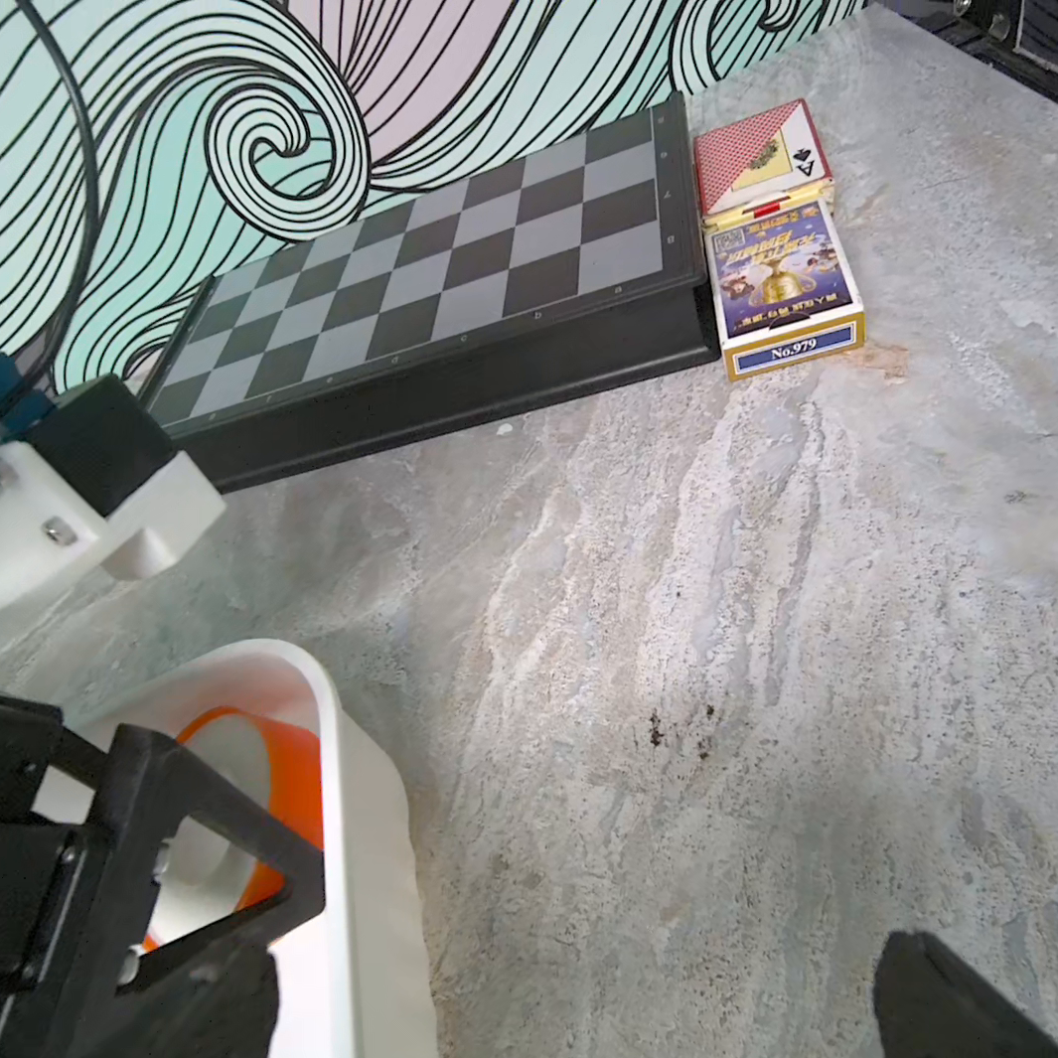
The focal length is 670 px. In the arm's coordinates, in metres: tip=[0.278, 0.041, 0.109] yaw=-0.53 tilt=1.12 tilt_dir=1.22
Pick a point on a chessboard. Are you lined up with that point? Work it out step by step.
Chessboard: pixel (518, 291)
Where the gripper would land if it went straight down: (700, 1035)
Error right in the picture ≈ -0.054 m
Error up in the picture ≈ 0.296 m
Picture right, in the arm's axes = (cos(yaw), sin(yaw)) = (cos(-0.53), sin(-0.53)) = (0.863, -0.506)
Picture up, in the arm's axes = (-sin(yaw), cos(yaw)) = (0.506, 0.863)
Move = error right × picture right + error up × picture up = -0.054 × (0.863, -0.506) + 0.296 × (0.506, 0.863) = (0.103, 0.283) m
New position = tip + move = (0.278, 0.041) + (0.103, 0.283) = (0.381, 0.324) m
Length of the move = √(0.103² + 0.283²) = 0.301 m
Lined up (within 0.02 m)? 0.301 ≥ 0.02, so no
